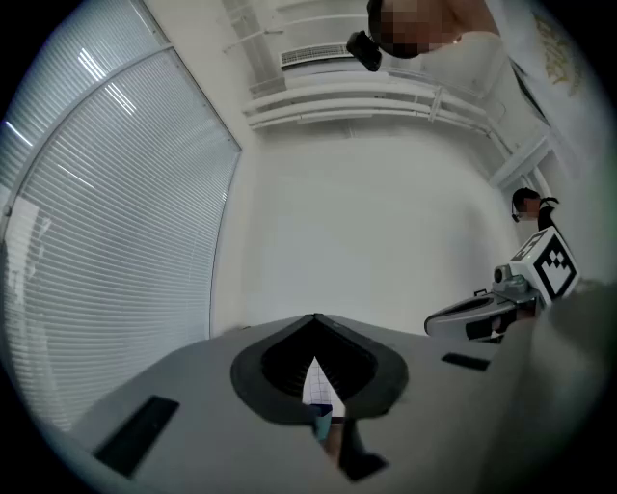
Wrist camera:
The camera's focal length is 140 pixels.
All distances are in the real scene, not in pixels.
### distance from the spot at (x=294, y=217) to the spot at (x=262, y=131)? Reply in plain English.
Roughly 140 centimetres.

### Estimate the true distance between the spot at (x=338, y=224) and the spot at (x=225, y=261). Reply in plain English.
It comes to 91 centimetres.

### which of the spot at (x=225, y=261) and the spot at (x=281, y=176) does the camera see from farther away
Reply in plain English.
Looks like the spot at (x=281, y=176).

### the depth at the spot at (x=294, y=217)? Reply in plain English.
Maybe 121 centimetres.

### Do you think the spot at (x=338, y=224) or the spot at (x=251, y=152) is closer to the camera? Reply in plain English.
The spot at (x=338, y=224) is closest.

### From where the camera is, is the spot at (x=319, y=193) the more distant one compared to the spot at (x=262, y=131)?
no

### Can you measure the spot at (x=319, y=193) to the spot at (x=251, y=152)? Reply in plain English.
My estimate is 90 centimetres.

